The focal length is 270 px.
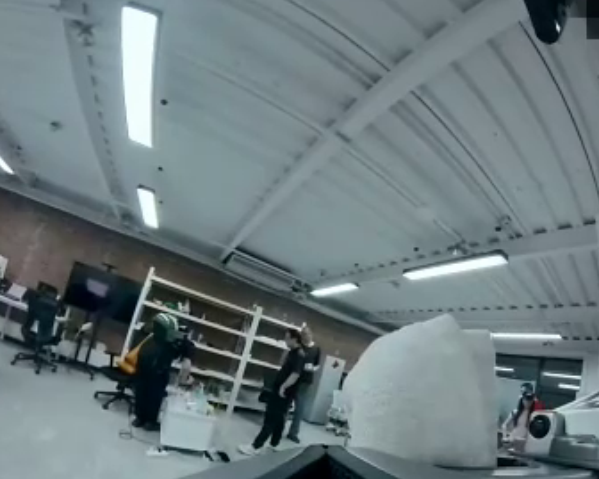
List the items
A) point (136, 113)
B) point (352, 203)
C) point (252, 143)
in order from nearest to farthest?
1. point (136, 113)
2. point (252, 143)
3. point (352, 203)

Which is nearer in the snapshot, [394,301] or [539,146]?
[539,146]

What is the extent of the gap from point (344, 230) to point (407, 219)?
0.824m

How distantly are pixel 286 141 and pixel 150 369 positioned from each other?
249.5 cm

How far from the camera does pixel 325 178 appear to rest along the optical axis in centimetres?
257.9

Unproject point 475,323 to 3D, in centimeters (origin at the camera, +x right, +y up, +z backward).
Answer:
(308.1, -132.6, -400.1)

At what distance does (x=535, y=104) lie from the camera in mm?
1240

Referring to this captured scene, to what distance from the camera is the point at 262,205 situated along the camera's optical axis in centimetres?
302.7

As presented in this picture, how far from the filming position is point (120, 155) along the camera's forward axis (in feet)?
9.913

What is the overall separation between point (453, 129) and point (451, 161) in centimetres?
29.9

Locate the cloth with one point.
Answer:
(426, 390)

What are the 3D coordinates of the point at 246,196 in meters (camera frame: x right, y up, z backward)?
(-0.615, 0.512, -3.255)

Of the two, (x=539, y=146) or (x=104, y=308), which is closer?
(x=539, y=146)

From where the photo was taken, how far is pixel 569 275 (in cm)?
226.8

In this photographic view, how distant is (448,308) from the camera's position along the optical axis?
4312 mm

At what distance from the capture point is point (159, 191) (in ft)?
12.031

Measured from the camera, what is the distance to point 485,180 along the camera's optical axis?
1885 mm

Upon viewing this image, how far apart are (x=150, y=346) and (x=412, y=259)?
325.1cm
